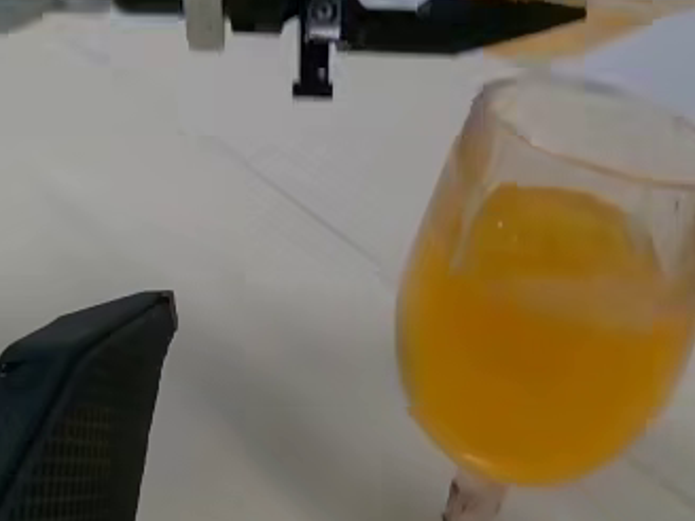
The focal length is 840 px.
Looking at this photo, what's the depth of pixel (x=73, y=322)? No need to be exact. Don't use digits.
Nine centimetres.

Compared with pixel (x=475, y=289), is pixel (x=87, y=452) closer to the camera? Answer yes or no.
Yes.

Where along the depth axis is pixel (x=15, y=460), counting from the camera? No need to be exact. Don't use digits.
Seven centimetres.

